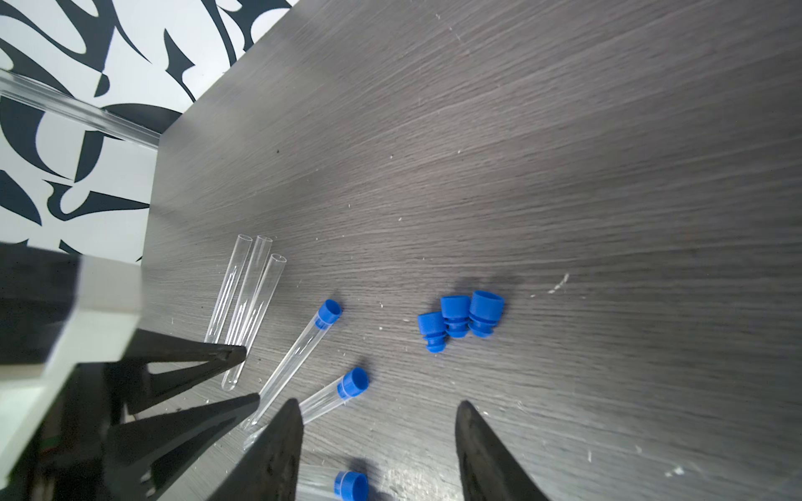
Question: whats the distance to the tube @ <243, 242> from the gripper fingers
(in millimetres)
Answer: 318 millimetres.

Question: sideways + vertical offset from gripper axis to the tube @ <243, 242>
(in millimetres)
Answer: Move the gripper 182 millimetres to the left and 58 millimetres down.

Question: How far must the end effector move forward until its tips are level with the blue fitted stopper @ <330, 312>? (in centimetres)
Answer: Approx. 11.2 centimetres.

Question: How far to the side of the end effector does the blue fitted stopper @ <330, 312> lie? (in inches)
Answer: Best guess: 1.8 inches to the left.

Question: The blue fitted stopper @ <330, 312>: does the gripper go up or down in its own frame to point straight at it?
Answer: Shift down.

